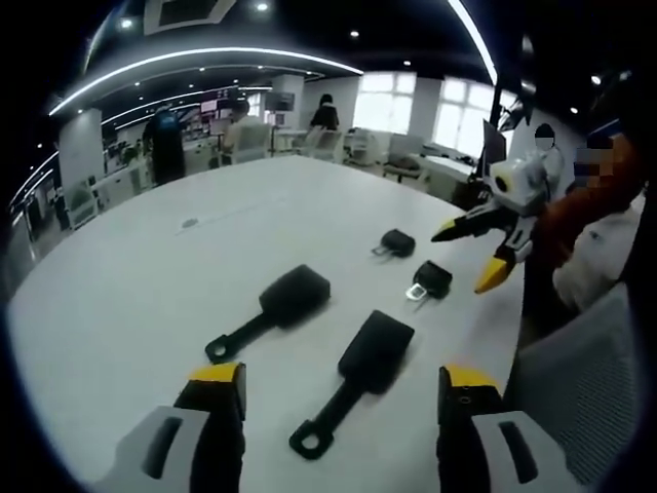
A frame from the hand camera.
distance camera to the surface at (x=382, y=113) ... 4.16 meters
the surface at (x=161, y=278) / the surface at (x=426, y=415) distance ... 0.38 meters
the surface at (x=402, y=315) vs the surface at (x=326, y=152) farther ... The surface at (x=326, y=152)
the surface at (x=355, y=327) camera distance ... 0.23 meters
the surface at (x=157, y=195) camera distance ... 0.54 meters
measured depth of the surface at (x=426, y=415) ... 0.15 meters
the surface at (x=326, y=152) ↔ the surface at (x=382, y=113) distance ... 2.57 meters
